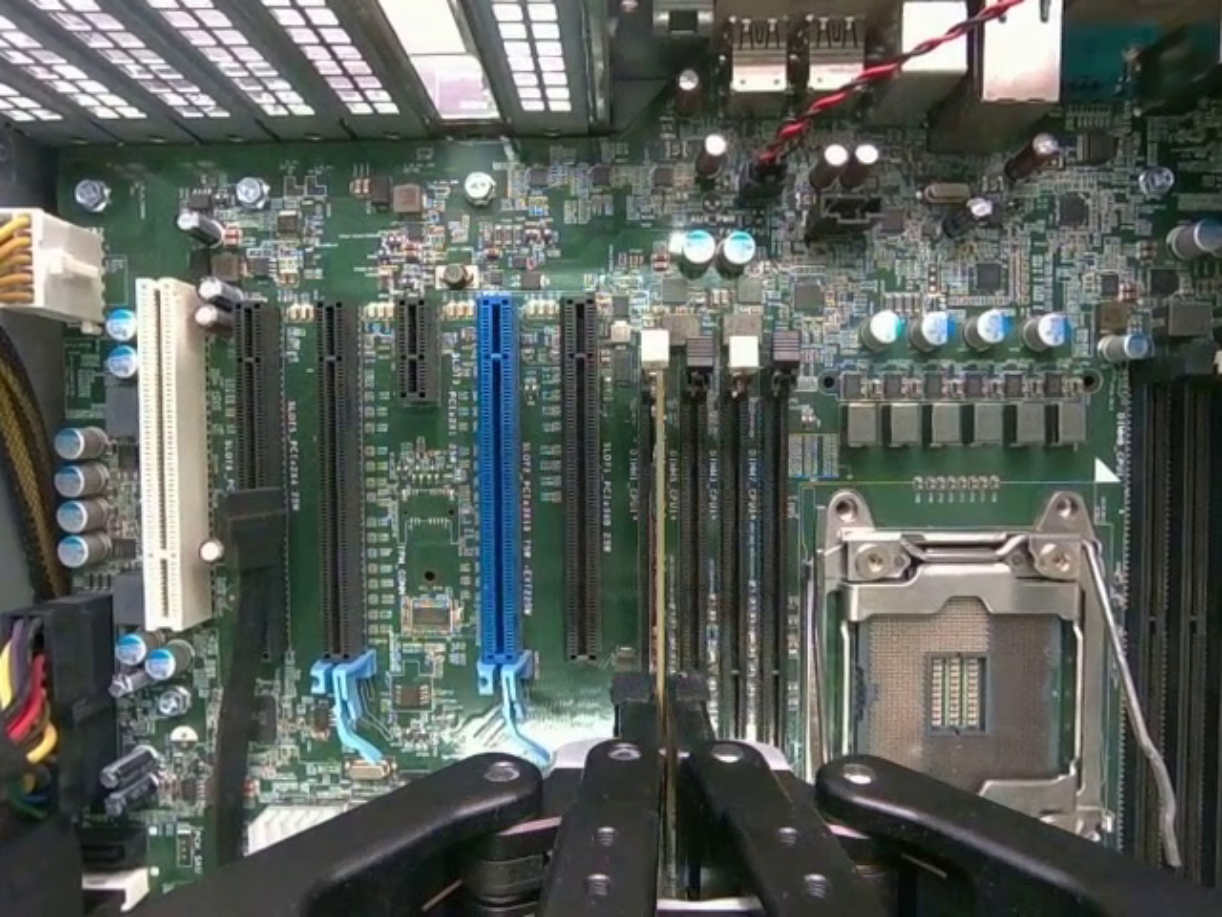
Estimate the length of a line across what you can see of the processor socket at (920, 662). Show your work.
True size ~ 7.5 cm
Edges: (810, 661), (1104, 664)
Size in pixels = sqrt((1104 - 810)**2 + (664 - 661)**2) = 294 px
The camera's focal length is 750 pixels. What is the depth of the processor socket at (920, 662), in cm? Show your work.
Depth = focal length * true size / size in pixels = 750 * 7.5 / 294 = 19.1 cm
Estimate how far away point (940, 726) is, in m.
0.191
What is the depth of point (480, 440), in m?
0.186
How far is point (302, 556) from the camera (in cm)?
19.5
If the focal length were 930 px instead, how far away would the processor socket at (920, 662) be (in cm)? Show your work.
Depth = focal length * true size / size in pixels = 930 * 7.5 / 294 = 23.7 cm
